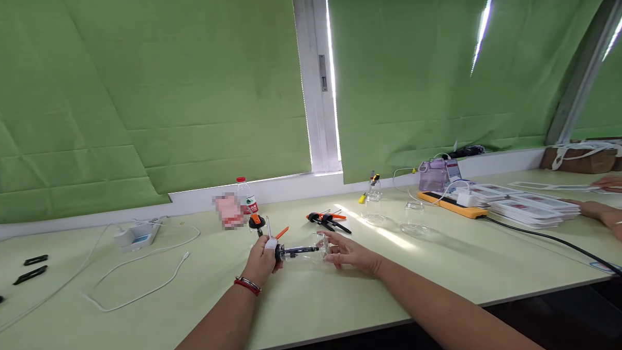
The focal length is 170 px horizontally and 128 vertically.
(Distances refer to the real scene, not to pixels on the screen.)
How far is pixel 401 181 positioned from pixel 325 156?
0.437m

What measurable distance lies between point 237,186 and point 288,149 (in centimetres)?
31.5

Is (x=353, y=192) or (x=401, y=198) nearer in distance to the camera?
(x=401, y=198)

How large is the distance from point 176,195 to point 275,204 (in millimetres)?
454

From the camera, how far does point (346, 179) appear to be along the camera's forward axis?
0.844 metres

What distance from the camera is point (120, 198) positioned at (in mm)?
685

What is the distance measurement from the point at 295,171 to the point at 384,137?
1.587ft

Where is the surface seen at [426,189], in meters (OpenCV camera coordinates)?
(0.549, 0.090, 0.838)

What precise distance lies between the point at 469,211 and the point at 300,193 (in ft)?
2.028

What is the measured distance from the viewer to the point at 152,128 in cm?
58.3

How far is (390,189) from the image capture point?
0.873 meters

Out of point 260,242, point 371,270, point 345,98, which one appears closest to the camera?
point 371,270

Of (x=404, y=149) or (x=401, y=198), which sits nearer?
(x=401, y=198)

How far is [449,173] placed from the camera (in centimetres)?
92.3

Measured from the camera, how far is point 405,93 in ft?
2.481

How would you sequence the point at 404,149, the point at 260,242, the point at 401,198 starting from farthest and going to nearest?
1. the point at 404,149
2. the point at 401,198
3. the point at 260,242

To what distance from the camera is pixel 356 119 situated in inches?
29.27

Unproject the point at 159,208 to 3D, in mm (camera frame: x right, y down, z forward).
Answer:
(-704, 205, 720)

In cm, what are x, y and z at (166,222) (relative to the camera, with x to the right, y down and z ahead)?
(-63.2, 27.5, 67.7)

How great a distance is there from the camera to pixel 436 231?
512mm

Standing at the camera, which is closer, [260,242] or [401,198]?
[260,242]

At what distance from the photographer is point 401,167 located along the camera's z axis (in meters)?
0.907

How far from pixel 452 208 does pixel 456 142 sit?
0.643 metres
